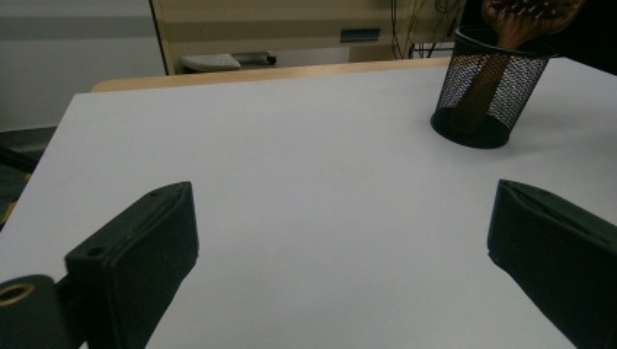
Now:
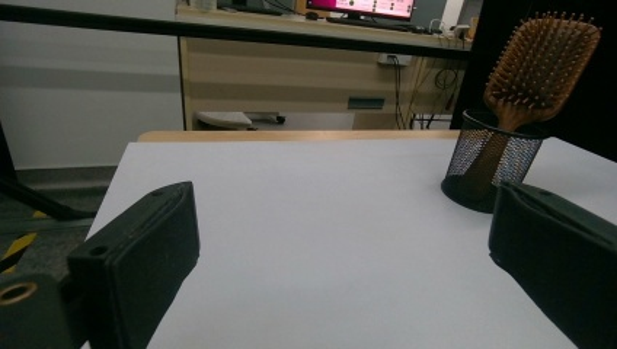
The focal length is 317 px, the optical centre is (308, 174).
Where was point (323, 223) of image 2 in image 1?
[293, 171]
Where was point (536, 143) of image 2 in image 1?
[540, 63]
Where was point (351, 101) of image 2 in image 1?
[344, 33]
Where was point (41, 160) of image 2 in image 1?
[22, 121]
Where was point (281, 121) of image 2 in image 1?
[272, 61]
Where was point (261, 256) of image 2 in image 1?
[218, 214]
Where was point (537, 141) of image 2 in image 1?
[542, 61]
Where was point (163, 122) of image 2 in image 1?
[142, 72]
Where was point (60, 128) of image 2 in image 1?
[33, 85]
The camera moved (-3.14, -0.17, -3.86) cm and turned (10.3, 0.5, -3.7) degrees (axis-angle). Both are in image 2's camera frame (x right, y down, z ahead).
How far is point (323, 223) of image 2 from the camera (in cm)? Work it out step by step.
Same point in image 1: (293, 171)
Lens distortion: small
Without the rotation = (293, 171) rotated by (-10.3, -0.5, 3.7) degrees = (288, 227)
Shift in x = 288 - 323 = -35 px
Pixels from centre = 288 - 308 = -20 px
Depth = (focal length * move right - pixels from centre * move ahead) / shift = (317 * (-3.14) - (-20) * (-3.86)) / (-35) = (-995.38 - 77.2) / (-35) = -1072.58 / (-35) = 30.6 cm
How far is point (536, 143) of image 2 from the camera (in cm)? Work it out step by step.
Same point in image 1: (540, 63)
Lens distortion: small
Without the rotation = (540, 63) rotated by (-10.3, -0.5, 3.7) degrees = (531, 138)
Shift in x = 531 - 536 = -5 px, too small to triangulate
Depth by eye: about 32.7 cm
